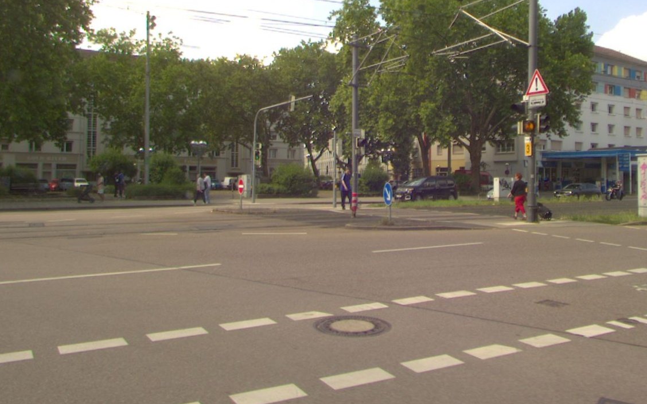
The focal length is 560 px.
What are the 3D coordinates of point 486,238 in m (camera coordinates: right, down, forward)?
(3.87, 0.83, 13.24)

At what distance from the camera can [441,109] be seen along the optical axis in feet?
154

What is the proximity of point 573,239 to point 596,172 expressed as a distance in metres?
71.8

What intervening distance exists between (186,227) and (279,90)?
182 feet

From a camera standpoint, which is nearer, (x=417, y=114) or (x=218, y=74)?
(x=417, y=114)

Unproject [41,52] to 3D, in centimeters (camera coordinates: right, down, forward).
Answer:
(-1549, -798, 3166)

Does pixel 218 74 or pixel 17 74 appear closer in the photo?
pixel 17 74

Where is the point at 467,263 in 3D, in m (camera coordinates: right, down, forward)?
(2.52, 1.03, 9.81)

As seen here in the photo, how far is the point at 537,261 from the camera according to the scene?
33.1ft

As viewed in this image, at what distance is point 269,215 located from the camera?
2067 centimetres

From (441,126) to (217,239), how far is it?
1389 inches

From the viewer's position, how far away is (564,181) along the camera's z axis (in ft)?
237

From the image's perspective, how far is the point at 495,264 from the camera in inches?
382

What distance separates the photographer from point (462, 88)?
46.3 metres

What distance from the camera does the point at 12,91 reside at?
1226 inches

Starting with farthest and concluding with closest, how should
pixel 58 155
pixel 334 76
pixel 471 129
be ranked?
1. pixel 58 155
2. pixel 334 76
3. pixel 471 129

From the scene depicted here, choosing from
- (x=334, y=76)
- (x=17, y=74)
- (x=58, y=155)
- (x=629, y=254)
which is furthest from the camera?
(x=58, y=155)

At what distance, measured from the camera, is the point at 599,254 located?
11089 millimetres

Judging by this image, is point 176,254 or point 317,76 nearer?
point 176,254

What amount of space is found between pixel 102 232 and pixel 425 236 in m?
7.77

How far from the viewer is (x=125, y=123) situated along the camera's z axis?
61684 millimetres

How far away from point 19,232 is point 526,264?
11.3 m

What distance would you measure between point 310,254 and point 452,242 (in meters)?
3.73
